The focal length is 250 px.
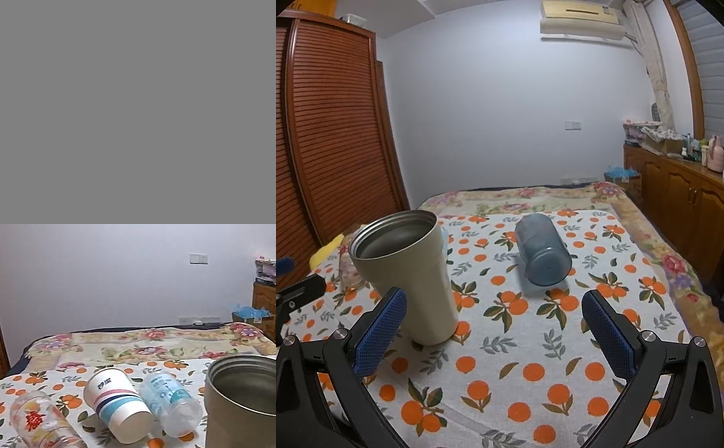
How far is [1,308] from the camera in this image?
2131 mm

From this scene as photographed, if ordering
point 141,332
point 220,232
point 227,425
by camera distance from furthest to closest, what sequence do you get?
point 220,232 > point 141,332 > point 227,425

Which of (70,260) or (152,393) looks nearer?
(152,393)

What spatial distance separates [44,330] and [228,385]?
228.2 cm

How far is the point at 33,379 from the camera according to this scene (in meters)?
0.458

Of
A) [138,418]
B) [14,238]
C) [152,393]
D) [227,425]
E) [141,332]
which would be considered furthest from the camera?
[14,238]

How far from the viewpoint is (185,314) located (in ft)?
7.740

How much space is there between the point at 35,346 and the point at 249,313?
1704 millimetres

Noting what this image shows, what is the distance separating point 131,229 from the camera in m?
2.049

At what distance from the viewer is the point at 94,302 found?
2228 mm

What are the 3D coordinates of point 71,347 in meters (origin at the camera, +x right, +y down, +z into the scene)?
(-0.353, 0.054, 1.287)

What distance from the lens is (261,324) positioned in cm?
190.1

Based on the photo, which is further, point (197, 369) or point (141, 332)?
point (141, 332)

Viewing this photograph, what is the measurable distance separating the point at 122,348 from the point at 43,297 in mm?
1239

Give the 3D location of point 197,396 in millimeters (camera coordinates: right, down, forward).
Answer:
(94, 95, 377)

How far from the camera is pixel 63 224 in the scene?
6.440 ft

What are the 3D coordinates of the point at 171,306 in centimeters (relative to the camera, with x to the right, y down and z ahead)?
(30.8, -28.3, 231.6)

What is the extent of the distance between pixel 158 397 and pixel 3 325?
7.616 ft

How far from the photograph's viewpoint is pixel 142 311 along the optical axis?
230.4 centimetres

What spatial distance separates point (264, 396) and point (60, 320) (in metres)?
2.226

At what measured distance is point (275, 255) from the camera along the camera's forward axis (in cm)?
221.4

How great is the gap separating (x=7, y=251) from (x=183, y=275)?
1637mm

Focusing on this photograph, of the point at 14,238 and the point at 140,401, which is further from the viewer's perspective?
the point at 14,238
